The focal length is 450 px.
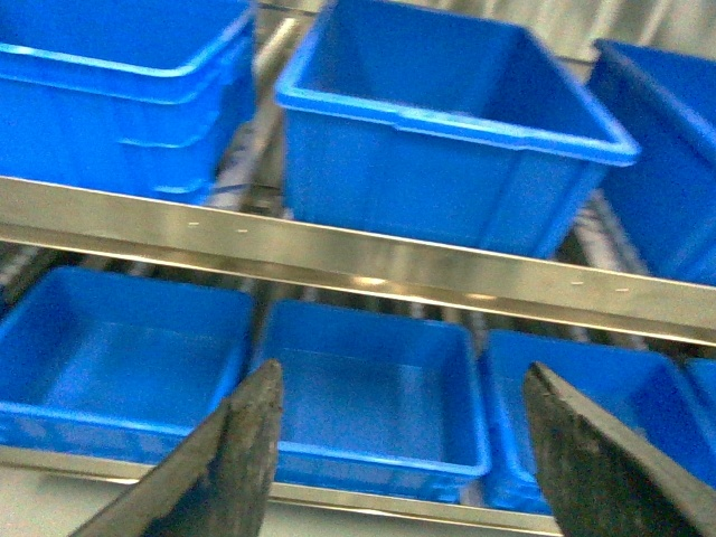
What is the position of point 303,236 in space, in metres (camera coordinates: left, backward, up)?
(0.054, -0.455, 0.037)

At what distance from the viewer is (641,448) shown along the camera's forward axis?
0.236 ft

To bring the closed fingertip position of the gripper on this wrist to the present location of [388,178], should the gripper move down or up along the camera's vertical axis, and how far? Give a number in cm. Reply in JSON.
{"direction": "up", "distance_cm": 12.2}

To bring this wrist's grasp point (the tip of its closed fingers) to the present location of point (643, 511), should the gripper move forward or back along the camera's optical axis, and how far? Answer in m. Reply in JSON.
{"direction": "back", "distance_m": 0.039}

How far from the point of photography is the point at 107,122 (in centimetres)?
44.9

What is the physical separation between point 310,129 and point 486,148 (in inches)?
6.87

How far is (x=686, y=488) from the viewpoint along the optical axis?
0.07 m

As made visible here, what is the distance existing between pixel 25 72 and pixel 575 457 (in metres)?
0.53

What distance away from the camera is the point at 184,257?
0.49 meters

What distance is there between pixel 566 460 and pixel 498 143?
0.39m

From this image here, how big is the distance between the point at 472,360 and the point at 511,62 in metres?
0.56

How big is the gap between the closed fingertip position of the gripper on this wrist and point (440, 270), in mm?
380

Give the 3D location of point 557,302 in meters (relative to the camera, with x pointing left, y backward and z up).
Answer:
(-0.228, -0.506, -0.033)

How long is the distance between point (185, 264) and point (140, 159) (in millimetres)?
122

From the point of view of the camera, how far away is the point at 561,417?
0.266ft

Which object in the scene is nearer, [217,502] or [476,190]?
[217,502]

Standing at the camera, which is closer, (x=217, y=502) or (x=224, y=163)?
(x=217, y=502)

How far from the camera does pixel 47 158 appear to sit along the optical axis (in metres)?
0.48

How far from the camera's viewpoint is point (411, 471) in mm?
767

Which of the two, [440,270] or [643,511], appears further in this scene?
[440,270]

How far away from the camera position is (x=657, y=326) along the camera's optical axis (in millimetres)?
535

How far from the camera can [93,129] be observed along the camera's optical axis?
0.45 m

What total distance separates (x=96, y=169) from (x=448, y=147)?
1.244 feet

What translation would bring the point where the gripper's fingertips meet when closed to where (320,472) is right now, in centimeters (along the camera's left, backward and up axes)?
(7.4, -68.8, -33.2)

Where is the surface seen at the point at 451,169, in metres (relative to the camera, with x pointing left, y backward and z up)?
(-0.097, -0.458, 0.107)
